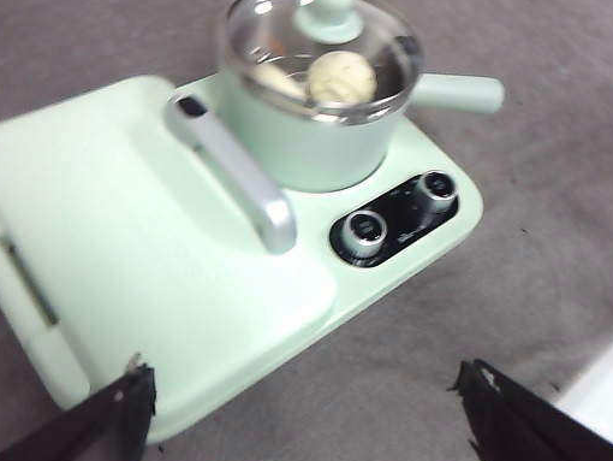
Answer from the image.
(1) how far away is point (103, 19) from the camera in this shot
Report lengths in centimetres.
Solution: Depth: 60.6 cm.
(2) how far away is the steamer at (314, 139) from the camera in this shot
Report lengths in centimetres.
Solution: Depth: 39.8 cm.
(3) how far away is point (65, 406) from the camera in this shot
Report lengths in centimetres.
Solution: Depth: 32.2 cm.
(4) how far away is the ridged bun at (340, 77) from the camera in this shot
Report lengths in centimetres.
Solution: Depth: 42.1 cm.
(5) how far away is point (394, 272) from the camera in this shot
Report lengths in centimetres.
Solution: Depth: 41.8 cm.
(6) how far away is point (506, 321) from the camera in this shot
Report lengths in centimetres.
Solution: Depth: 48.0 cm.
